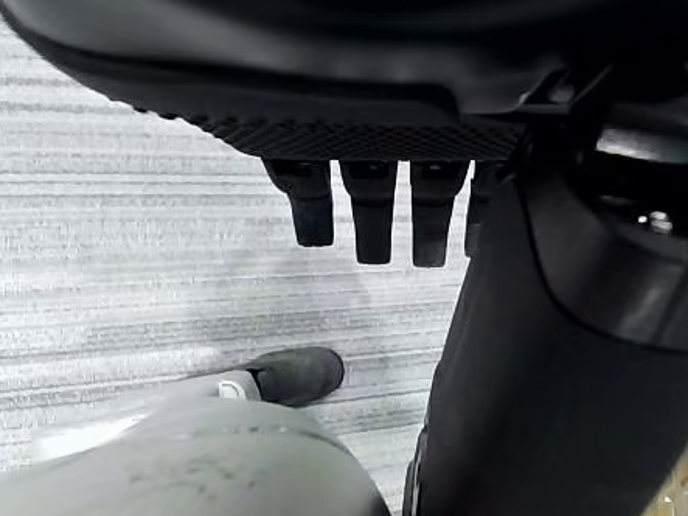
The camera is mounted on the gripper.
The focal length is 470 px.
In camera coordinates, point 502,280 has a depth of 6.0cm.
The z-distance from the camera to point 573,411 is 5.7cm.
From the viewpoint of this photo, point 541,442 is 6.2cm away.
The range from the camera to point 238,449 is 8.9cm.
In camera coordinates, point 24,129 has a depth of 58.4cm.
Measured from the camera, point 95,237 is 58.1cm away.
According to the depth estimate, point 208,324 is 57.7cm from the camera.
